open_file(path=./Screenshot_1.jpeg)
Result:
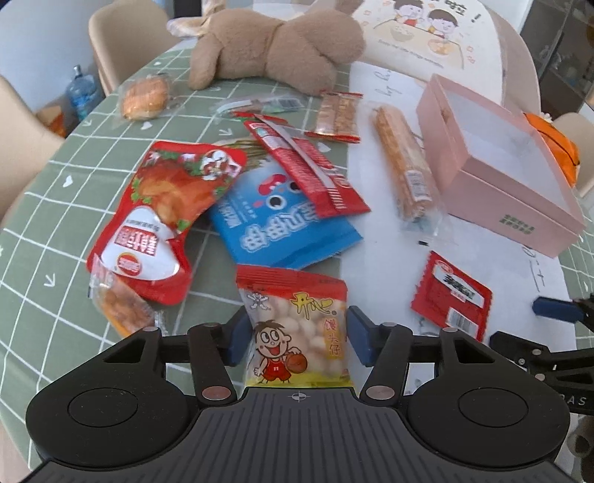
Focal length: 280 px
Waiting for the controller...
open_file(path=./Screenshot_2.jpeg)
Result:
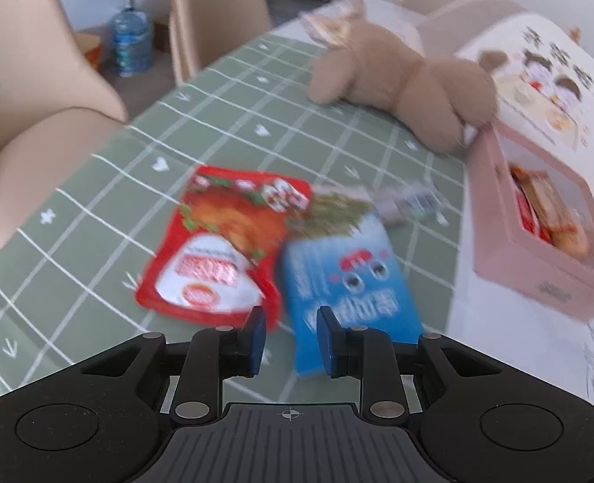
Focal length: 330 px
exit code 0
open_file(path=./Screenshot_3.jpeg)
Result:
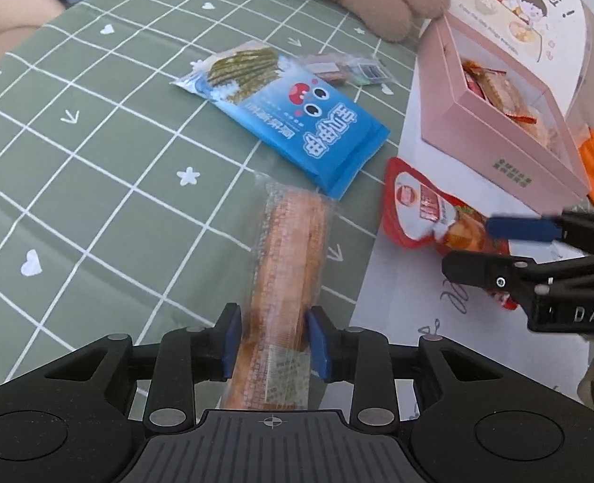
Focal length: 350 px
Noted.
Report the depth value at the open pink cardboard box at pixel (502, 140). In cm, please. ~27.4 centimetres
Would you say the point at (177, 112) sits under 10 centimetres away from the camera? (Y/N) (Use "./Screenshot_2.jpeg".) N
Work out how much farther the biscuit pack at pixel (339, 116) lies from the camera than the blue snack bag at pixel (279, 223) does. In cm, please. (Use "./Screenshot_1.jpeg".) ~8.9 centimetres
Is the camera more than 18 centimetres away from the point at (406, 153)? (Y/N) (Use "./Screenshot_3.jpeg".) Y
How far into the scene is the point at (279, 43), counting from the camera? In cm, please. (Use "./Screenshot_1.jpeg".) ~27.6 centimetres
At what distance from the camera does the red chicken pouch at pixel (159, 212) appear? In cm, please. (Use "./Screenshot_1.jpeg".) ~17.6 centimetres
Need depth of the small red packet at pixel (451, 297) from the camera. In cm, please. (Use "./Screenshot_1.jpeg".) ~19.3 centimetres
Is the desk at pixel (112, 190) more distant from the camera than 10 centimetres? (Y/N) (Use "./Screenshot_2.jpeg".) Y
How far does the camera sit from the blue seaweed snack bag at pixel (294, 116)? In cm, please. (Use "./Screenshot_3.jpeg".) ~23.6 centimetres
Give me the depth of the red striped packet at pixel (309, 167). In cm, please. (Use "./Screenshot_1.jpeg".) ~21.9 centimetres
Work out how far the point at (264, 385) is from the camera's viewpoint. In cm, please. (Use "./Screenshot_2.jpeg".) ~19.5 centimetres
